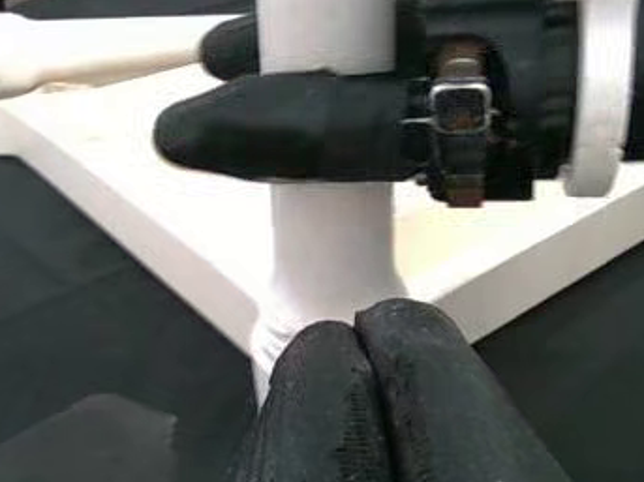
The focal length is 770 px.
Quick sanity check: the spot at pixel (194, 464) more than 40 centimeters out from the camera? Answer: No.
the depth at the spot at pixel (408, 100)? Answer: Roughly 15.8 centimeters.
Does the spot at pixel (100, 85) lie beyond 25 centimeters of the camera? Answer: Yes.
i need the depth for the spot at pixel (254, 301) Answer: Roughly 24.4 centimeters.
Please tell me the depth of the spot at pixel (168, 437) as seen from the camera. Answer: Roughly 23.1 centimeters.
